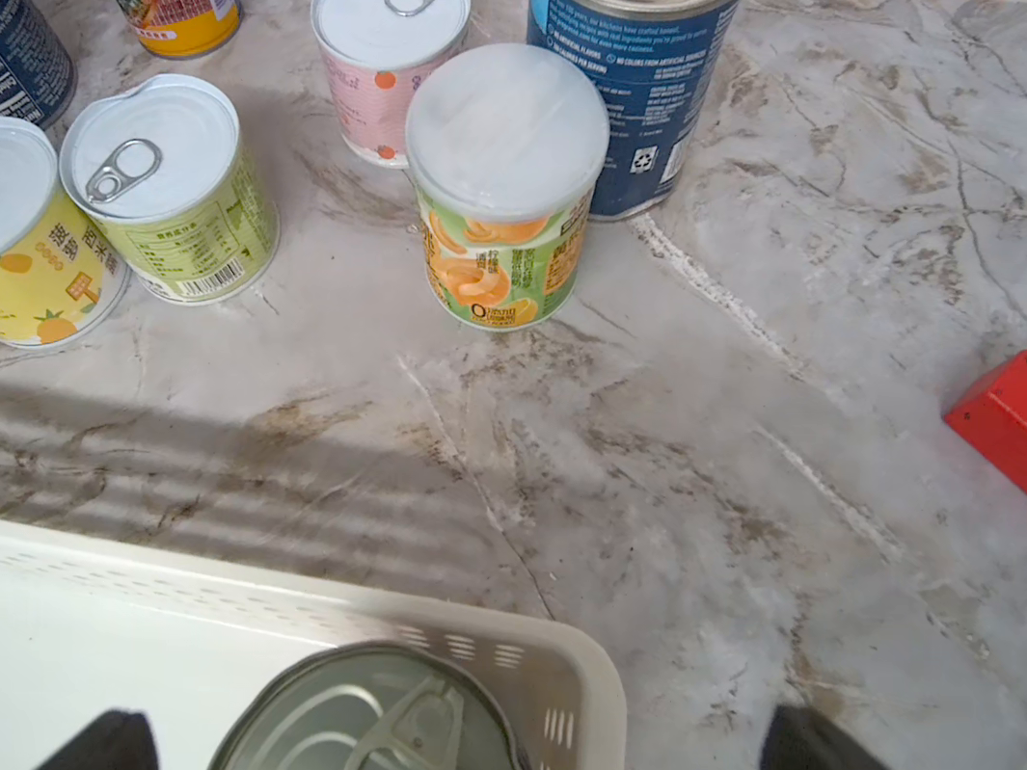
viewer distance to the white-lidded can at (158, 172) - 26.9 centimeters.
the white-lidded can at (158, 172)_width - 6.5 centimeters.
